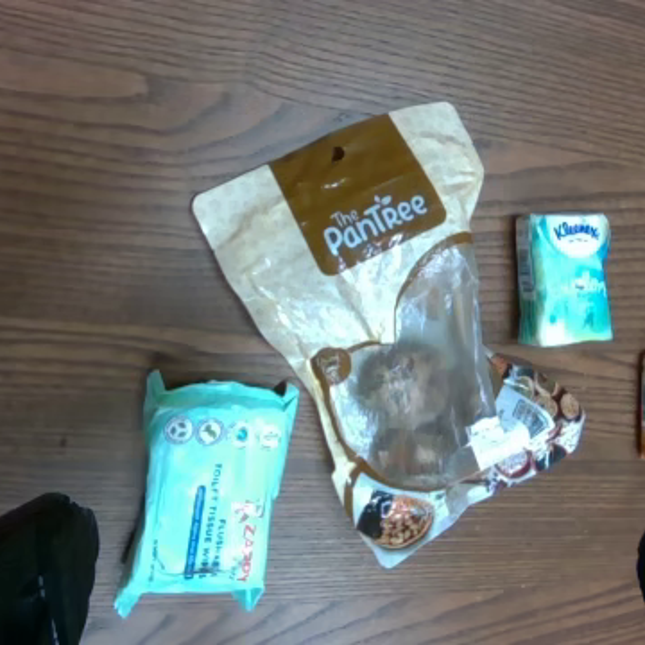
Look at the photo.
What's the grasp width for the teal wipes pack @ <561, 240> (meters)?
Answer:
0.048 meters
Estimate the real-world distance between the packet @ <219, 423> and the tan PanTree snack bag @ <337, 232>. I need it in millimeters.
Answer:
113 millimeters
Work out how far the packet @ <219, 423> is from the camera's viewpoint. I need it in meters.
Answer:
0.294 meters
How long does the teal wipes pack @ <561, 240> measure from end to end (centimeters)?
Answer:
7.3 centimeters
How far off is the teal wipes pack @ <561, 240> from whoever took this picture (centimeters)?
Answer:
32.3 centimeters
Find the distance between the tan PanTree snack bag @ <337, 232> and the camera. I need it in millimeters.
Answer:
285 millimeters
